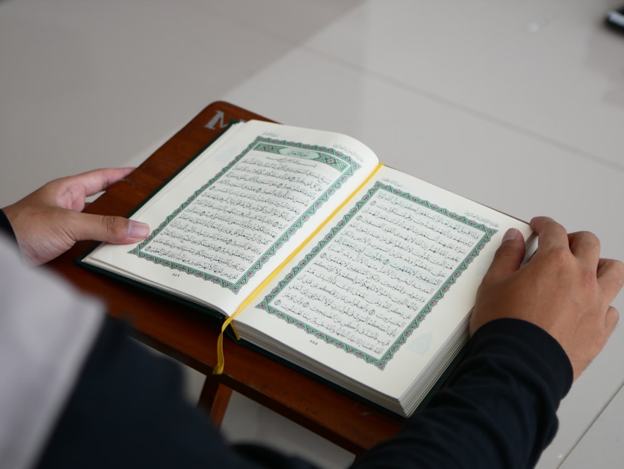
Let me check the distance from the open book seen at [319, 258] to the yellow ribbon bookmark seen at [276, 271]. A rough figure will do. Best guess: 4 cm.
